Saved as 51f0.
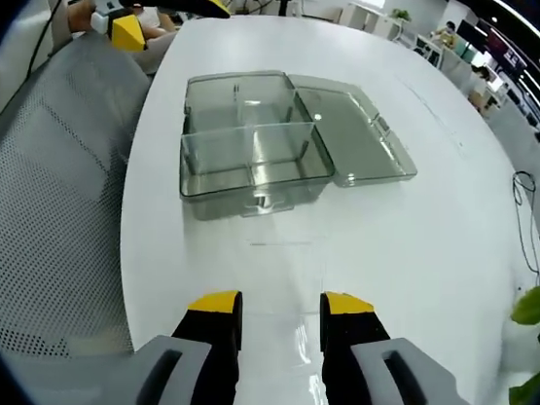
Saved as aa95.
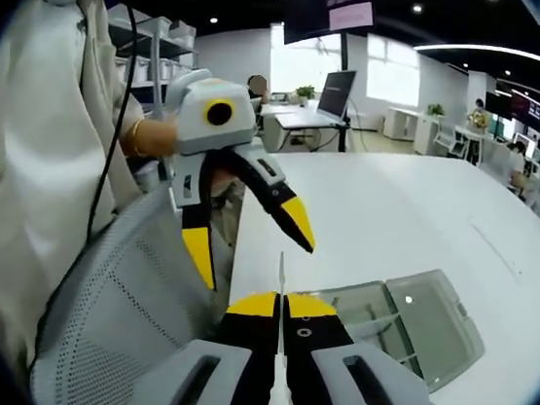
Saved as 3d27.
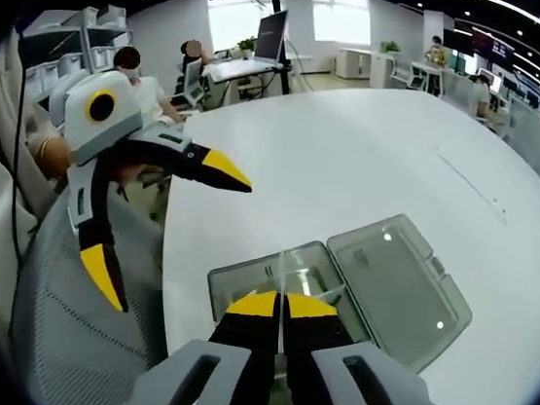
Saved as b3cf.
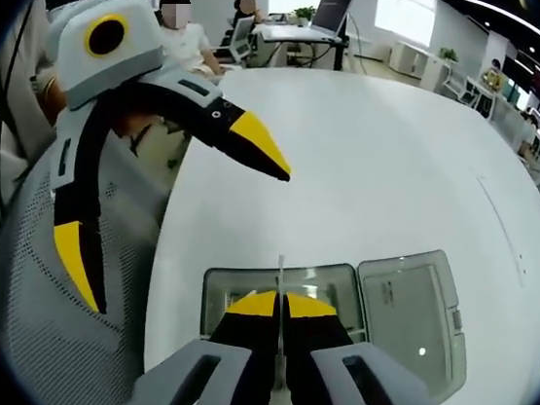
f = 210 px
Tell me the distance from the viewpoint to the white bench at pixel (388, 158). Depth: 290 mm.
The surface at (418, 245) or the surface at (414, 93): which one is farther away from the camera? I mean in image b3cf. The surface at (414, 93), by depth.
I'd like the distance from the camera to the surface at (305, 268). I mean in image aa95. Somewhere near 305 mm.
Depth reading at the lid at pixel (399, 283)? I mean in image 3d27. Estimated at 164 mm.
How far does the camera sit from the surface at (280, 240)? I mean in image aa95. I'd estimate 364 mm.
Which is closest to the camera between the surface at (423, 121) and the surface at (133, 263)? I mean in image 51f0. Looks like the surface at (133, 263).
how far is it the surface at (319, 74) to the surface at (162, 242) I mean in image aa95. They're about 4758 mm apart.
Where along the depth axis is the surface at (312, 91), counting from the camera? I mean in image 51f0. The depth is 235 mm.
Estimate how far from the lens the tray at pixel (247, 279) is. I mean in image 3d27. Roughly 197 mm.
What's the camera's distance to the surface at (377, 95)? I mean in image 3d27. Its depth is about 648 mm.
